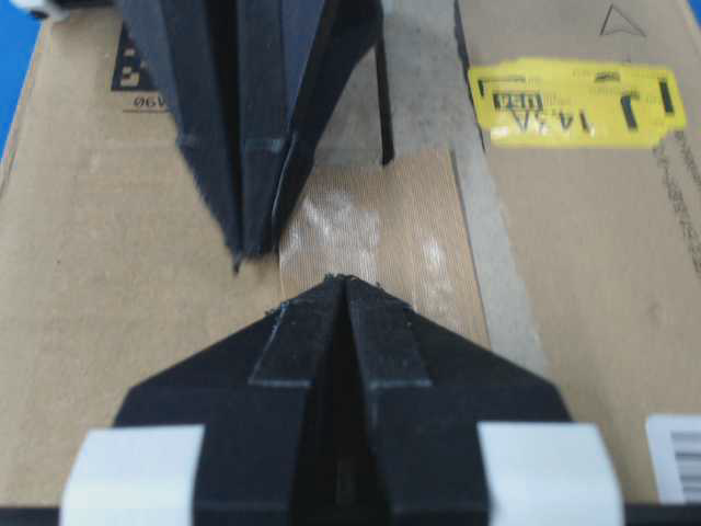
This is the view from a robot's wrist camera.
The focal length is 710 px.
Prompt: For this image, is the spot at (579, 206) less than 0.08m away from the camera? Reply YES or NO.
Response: NO

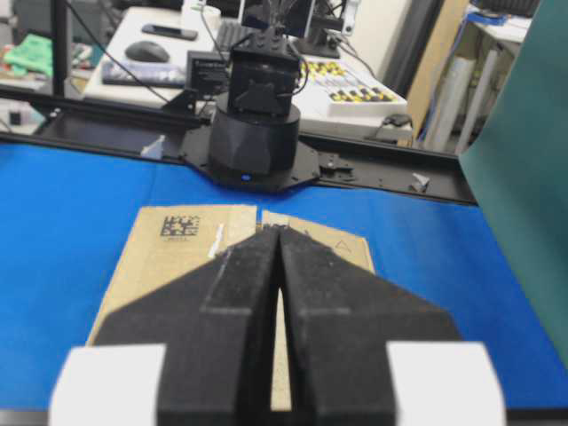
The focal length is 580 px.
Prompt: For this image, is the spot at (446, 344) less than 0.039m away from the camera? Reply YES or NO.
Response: NO

